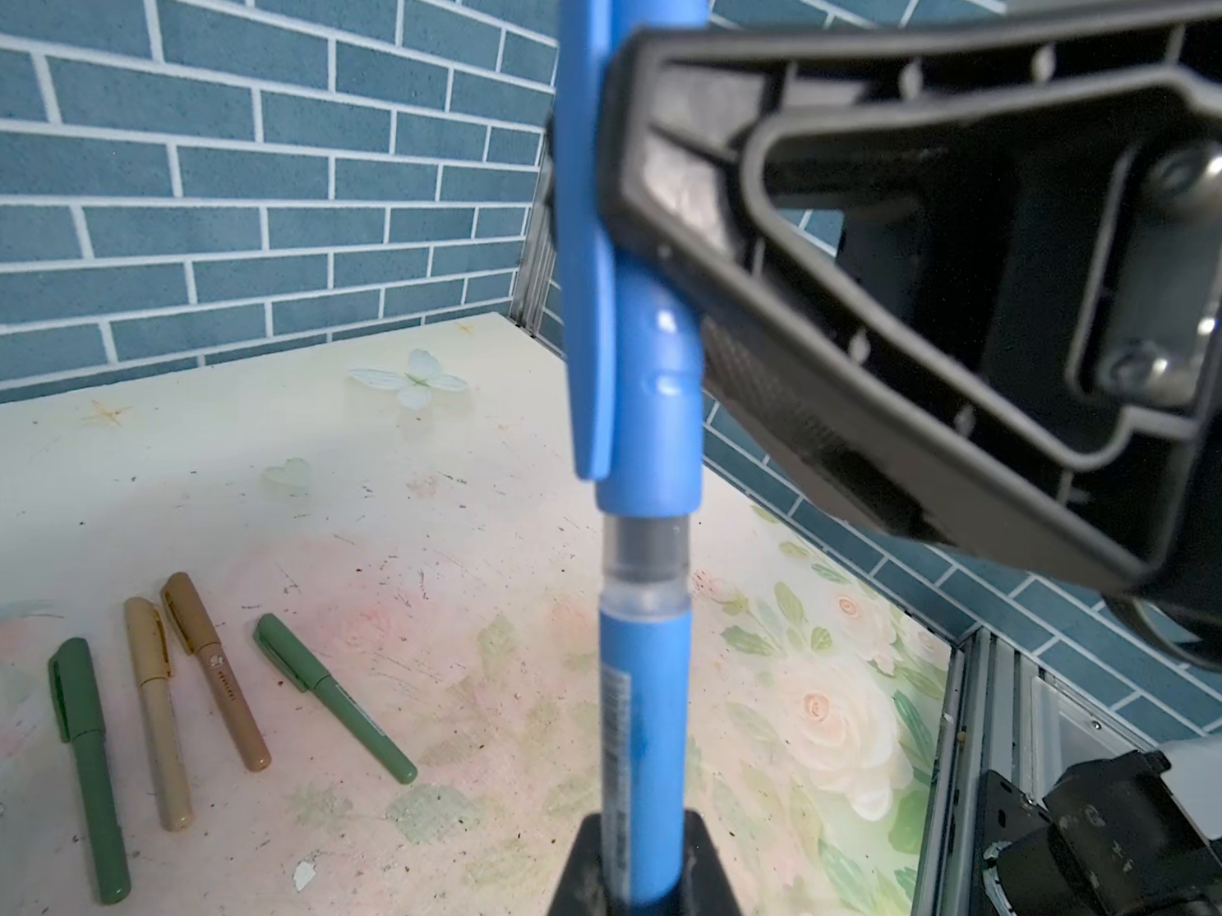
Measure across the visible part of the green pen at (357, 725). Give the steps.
Actual span ~ 13.6 cm
Opposite edges: (259, 623), (411, 782)
Span in pixels = sqrt((411 - 259)**2 + (782 - 623)**2) = 220 px
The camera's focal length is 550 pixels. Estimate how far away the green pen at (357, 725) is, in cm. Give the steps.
Depth = focal length * actual span / span in pixels = 550 * 13.6 / 220 = 34.0 cm
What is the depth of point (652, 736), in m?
0.069
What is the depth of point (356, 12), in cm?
44.8
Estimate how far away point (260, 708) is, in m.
0.328
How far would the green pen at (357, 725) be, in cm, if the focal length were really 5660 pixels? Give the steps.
Depth = focal length * actual span / span in pixels = 5660 * 13.6 / 220 = 349.9 cm
